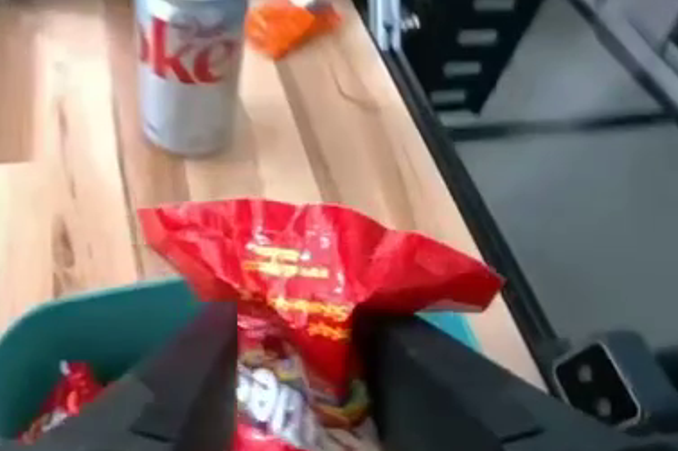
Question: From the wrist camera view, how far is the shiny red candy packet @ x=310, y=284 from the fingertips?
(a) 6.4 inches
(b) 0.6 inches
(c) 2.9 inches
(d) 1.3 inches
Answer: b

